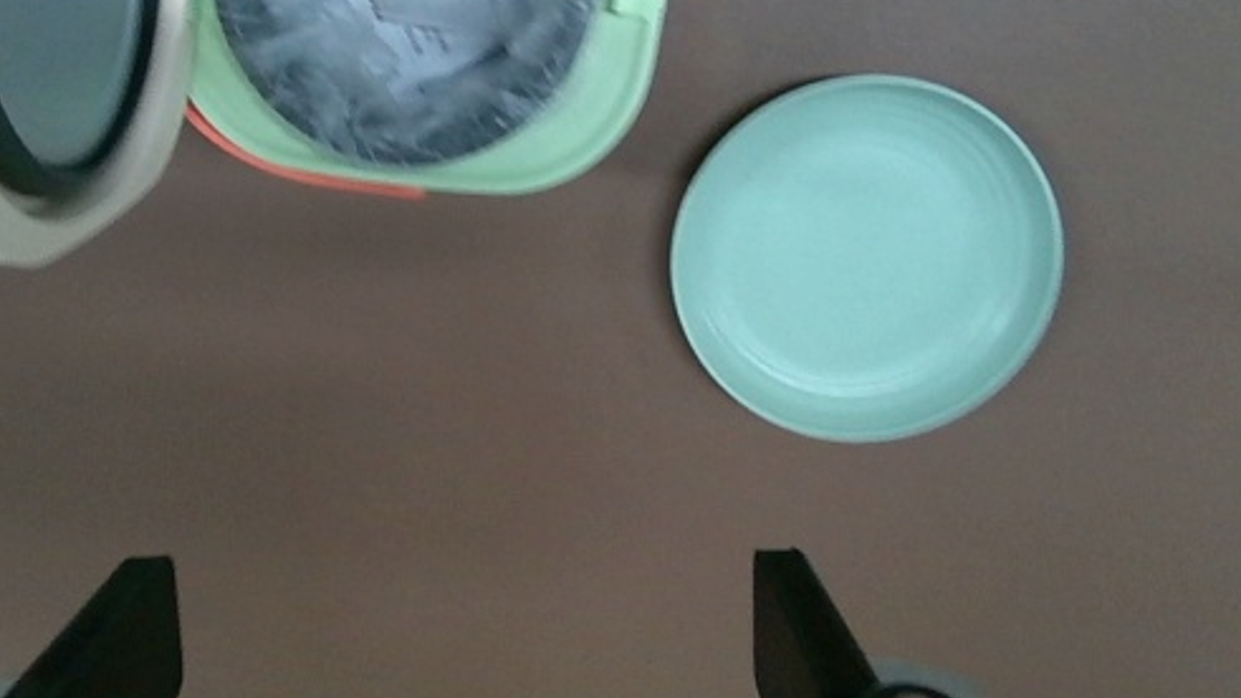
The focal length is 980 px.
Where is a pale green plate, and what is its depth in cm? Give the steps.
Location: (870, 241)
Opposite edges: (673, 257), (1062, 257)
Span in pixels = 1062 - 673 = 389 px
Real span ≈ 19.8 cm
Distance = focal length * real span / span in pixels = 980 * 19.8 / 389 = 49.9 cm
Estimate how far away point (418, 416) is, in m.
0.577
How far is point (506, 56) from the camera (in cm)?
34.4
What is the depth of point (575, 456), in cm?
57.2
